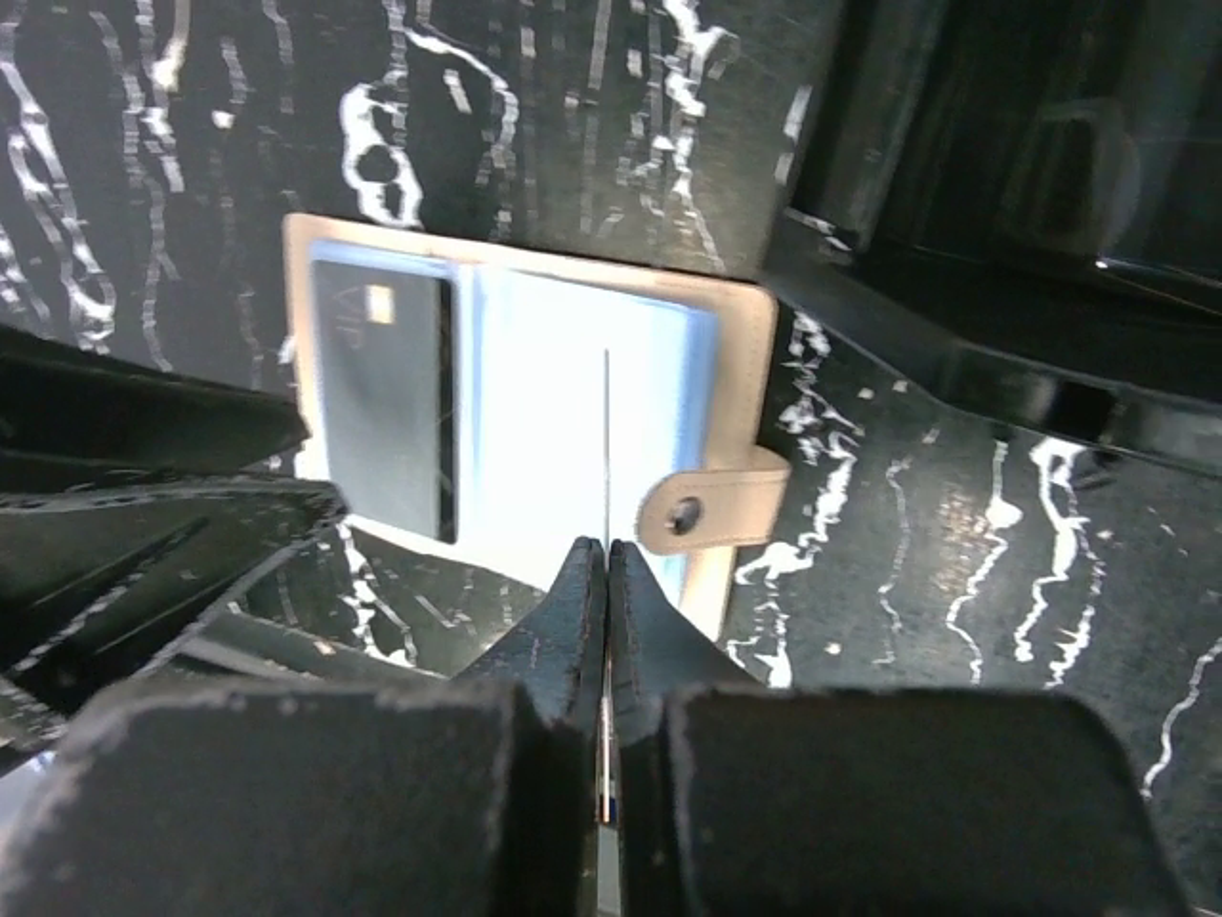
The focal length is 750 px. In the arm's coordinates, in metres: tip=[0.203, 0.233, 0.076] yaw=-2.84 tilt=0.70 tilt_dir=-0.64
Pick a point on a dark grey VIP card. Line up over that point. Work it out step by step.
Dark grey VIP card: at (384, 323)
Spot straight below the gripper: (713, 472)
Gap right in the image ≈ -0.102 m
Gap up in the image ≈ 0.036 m
Image right, in the arm's axes = (cos(yaw), sin(yaw)) = (cos(-2.84), sin(-2.84)) = (-0.955, -0.297)
Image up, in the arm's axes = (-sin(yaw), cos(yaw)) = (0.297, -0.955)
Move = gap right × image right + gap up × image up = -0.102 × (-0.955, -0.297) + 0.036 × (0.297, -0.955) = (0.108, -0.004) m
Goal = tip + move = (0.203, 0.233) + (0.108, -0.004) = (0.311, 0.229) m
Distance to move = √(0.108² + (-0.004)²) = 0.108 m
Already lined up (within 0.02 m)? 0.108 ≥ 0.02, so no
